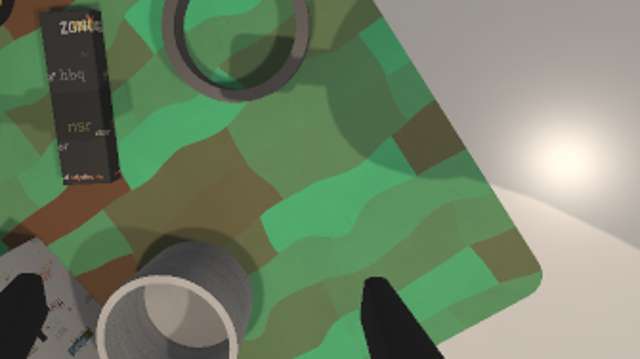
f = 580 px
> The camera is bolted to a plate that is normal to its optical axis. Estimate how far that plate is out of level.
11 deg
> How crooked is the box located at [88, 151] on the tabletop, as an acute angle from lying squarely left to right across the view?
87 deg
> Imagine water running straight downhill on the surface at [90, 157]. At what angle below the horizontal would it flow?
0 deg
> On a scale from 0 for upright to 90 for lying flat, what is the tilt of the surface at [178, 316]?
90 deg
